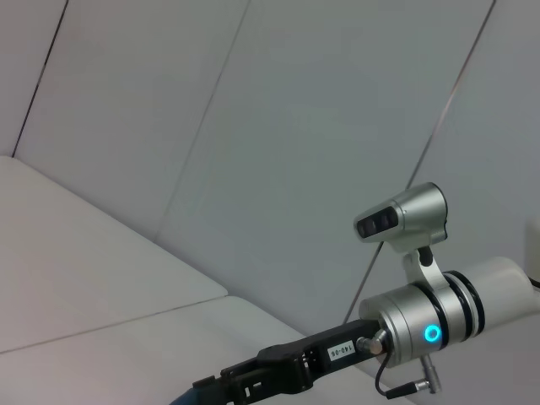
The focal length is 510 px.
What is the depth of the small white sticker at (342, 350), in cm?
41.6
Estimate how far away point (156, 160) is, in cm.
97.6
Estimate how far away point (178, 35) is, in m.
0.955
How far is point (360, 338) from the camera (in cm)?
43.8
